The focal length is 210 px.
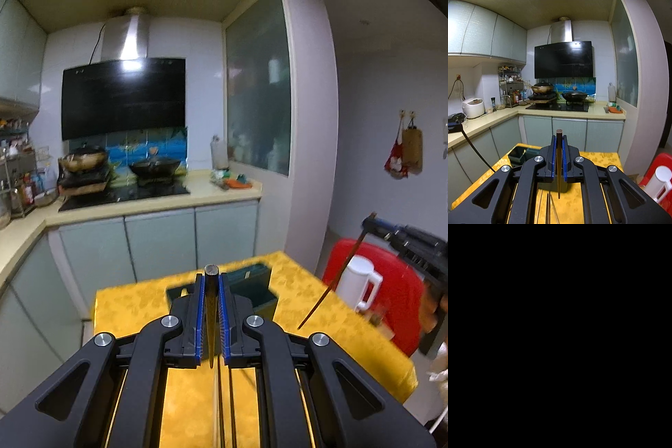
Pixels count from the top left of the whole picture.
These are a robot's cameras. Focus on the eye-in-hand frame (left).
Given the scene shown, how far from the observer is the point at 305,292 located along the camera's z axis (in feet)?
1.890

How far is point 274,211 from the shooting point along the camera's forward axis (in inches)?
43.54

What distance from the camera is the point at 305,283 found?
61.6 centimetres

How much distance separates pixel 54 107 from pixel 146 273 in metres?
1.338

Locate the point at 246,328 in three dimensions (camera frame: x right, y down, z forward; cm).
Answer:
(0.9, 3.9, 7.3)

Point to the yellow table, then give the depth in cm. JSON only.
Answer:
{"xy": [126, 307], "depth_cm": 49.4}

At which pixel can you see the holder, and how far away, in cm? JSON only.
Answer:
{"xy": [252, 289], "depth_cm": 41.1}

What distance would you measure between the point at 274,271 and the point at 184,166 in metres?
1.128

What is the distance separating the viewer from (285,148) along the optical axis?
0.948 m

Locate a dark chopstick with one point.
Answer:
(210, 320)

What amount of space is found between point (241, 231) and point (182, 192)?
0.410 m

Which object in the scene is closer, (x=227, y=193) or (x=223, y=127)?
(x=227, y=193)

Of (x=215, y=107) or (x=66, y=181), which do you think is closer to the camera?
(x=66, y=181)

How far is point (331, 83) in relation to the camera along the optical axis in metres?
0.817

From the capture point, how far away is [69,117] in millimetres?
954

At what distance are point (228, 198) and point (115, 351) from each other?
3.611ft

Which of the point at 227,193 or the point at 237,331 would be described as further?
the point at 227,193

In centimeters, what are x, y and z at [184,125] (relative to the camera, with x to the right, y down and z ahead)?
(-25.6, -66.5, 129.7)

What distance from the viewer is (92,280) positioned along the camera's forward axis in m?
1.001

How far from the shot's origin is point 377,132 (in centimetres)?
153.8
